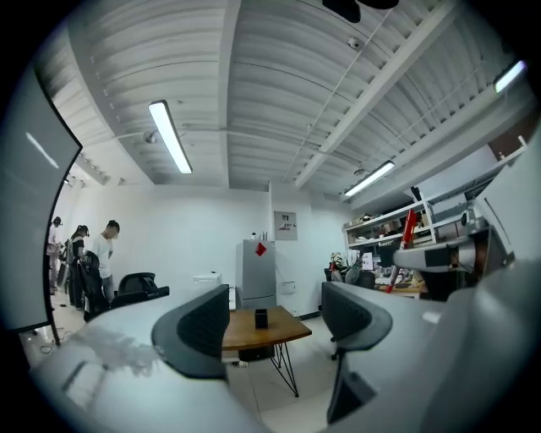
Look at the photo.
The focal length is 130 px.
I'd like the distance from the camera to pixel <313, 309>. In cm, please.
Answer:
about 207.6 cm
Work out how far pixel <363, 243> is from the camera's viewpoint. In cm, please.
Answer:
about 248.2 cm
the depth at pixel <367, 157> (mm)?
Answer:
about 1911 mm
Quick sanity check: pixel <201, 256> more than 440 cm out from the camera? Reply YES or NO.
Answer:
NO
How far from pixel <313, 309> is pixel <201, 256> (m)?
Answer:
about 2.287 m
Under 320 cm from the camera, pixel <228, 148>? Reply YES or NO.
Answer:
YES
